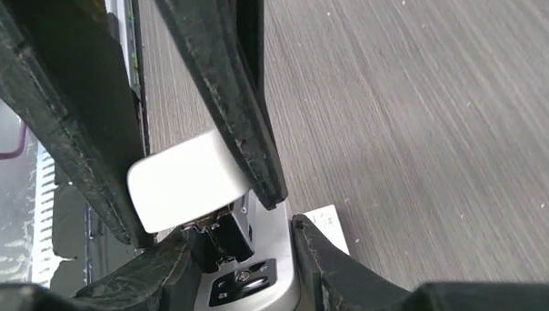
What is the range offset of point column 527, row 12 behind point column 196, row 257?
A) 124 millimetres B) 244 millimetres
B
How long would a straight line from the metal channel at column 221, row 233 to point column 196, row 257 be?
10 millimetres.
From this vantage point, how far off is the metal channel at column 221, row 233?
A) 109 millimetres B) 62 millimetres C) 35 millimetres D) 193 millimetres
A
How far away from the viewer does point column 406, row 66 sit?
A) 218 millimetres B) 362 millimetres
B
